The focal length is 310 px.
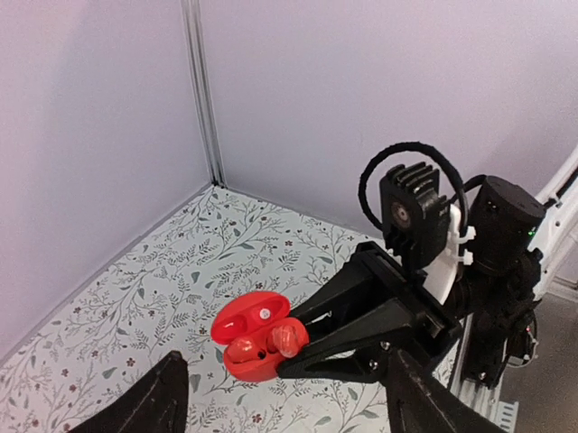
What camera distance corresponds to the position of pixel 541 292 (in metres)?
0.31

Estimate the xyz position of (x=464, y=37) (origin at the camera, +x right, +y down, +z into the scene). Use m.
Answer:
(0.297, -0.292, 0.398)

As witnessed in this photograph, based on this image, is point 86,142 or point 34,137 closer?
point 34,137

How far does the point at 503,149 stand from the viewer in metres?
0.46

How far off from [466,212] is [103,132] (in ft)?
2.13

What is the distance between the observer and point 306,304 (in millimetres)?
180

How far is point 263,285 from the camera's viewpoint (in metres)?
0.57

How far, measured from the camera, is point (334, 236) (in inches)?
26.37

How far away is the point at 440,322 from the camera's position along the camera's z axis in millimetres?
163

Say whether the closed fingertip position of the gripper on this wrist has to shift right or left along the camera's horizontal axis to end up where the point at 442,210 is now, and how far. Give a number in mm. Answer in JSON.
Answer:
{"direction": "right", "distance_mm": 74}

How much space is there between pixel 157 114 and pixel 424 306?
0.69 m

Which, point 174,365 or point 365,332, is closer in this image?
point 174,365

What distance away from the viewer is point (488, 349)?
1.330 ft

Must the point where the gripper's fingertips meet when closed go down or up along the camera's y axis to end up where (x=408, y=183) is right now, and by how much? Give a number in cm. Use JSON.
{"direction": "up", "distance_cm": 6.5}

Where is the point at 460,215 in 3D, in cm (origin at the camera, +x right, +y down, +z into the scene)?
(9.1, 0.1, 14.4)

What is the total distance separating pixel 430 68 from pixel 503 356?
1.698 ft

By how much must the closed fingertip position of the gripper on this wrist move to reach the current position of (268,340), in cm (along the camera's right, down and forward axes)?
(-1.0, 1.5, 5.8)

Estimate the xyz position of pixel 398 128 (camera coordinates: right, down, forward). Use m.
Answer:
(0.219, -0.163, 0.558)

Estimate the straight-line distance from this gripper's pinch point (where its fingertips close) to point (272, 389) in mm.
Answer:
381

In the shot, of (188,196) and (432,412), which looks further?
(188,196)

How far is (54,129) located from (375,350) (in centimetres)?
61.5

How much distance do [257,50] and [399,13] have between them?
1.045 ft

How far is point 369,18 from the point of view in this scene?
0.47 meters

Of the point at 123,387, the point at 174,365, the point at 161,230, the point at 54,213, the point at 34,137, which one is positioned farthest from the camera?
the point at 161,230

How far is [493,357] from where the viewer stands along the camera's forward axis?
39.3cm

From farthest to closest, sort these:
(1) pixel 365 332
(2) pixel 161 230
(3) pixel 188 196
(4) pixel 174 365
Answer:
(3) pixel 188 196
(2) pixel 161 230
(1) pixel 365 332
(4) pixel 174 365

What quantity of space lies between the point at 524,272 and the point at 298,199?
0.62m
